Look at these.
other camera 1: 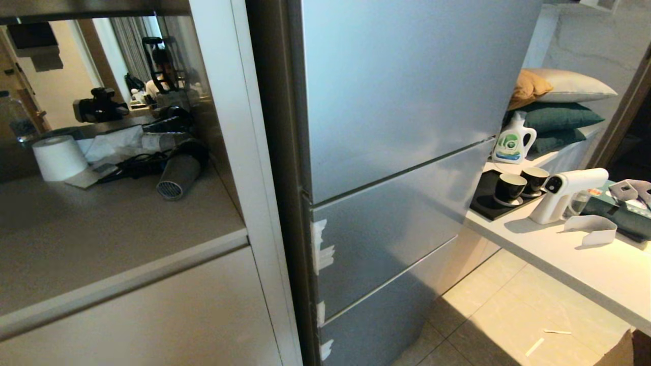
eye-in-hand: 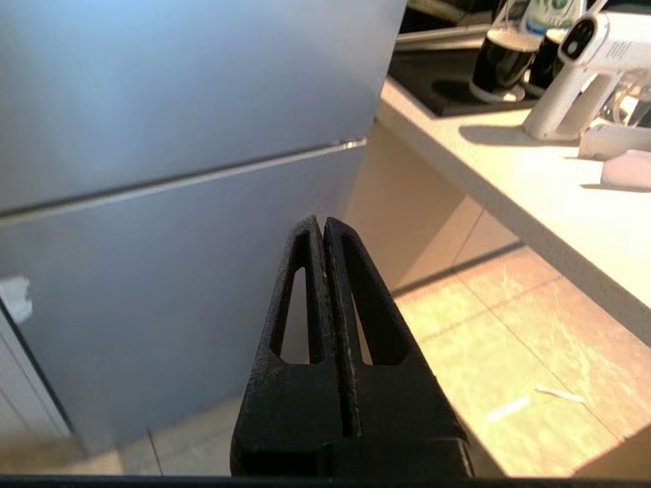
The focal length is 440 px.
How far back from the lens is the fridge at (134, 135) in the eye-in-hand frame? 52 centimetres
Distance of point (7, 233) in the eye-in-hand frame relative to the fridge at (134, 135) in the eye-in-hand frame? 20 centimetres
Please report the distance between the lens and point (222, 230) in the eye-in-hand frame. 70 centimetres
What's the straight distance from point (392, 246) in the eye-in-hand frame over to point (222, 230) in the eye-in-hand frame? 59 centimetres
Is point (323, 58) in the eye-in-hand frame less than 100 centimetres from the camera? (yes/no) yes
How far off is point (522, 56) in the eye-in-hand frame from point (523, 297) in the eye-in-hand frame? 103 centimetres
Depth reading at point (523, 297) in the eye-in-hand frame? 158 centimetres
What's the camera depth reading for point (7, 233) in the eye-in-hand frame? 51 centimetres
